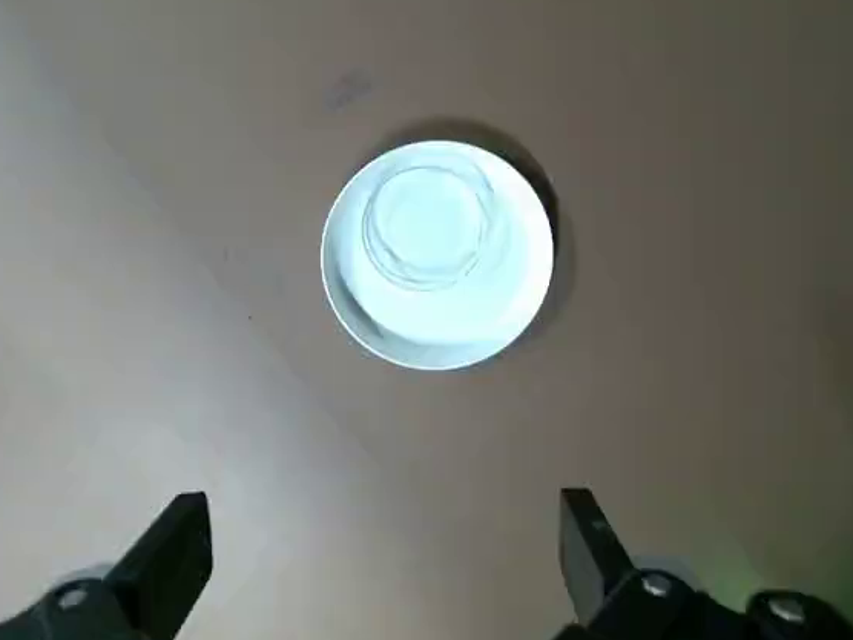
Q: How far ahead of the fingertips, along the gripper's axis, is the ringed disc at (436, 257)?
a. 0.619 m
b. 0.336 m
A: b.
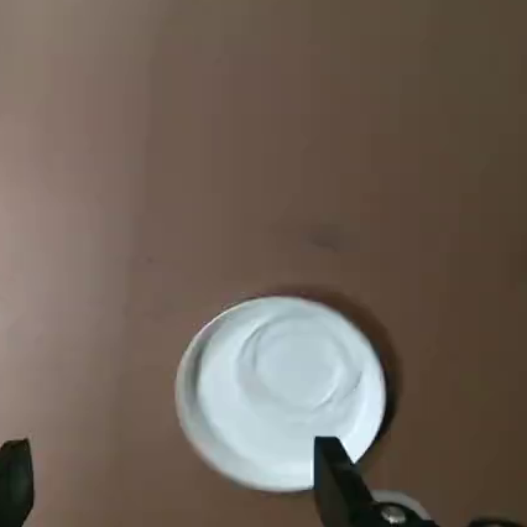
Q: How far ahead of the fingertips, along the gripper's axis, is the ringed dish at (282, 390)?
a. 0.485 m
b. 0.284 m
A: b.
